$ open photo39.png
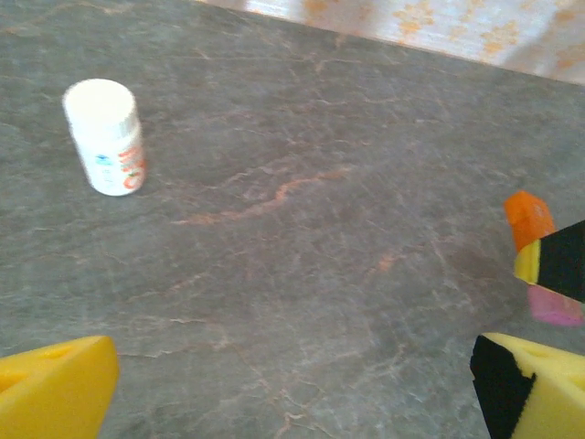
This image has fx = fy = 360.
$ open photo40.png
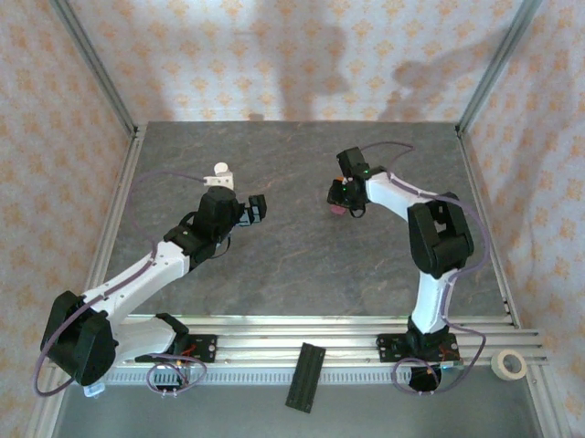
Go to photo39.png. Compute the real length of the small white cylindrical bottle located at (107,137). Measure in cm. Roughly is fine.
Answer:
Probably 9 centimeters.
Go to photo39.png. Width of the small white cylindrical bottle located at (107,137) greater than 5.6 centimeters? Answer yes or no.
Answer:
no
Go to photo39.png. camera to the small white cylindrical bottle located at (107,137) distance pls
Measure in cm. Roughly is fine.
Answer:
Maybe 23 centimeters.
